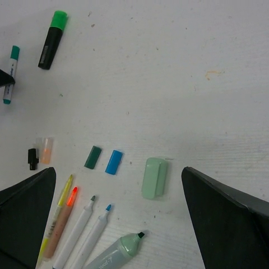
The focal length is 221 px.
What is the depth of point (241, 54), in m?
0.240
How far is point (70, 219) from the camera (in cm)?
29.5
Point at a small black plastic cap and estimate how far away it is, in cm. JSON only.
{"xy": [32, 158], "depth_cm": 34.0}
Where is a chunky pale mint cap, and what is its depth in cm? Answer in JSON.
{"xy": [154, 177], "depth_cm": 23.8}
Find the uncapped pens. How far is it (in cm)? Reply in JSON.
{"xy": [85, 218], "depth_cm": 28.0}
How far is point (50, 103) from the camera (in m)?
0.364
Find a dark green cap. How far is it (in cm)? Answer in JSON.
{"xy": [93, 157], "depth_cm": 29.2}
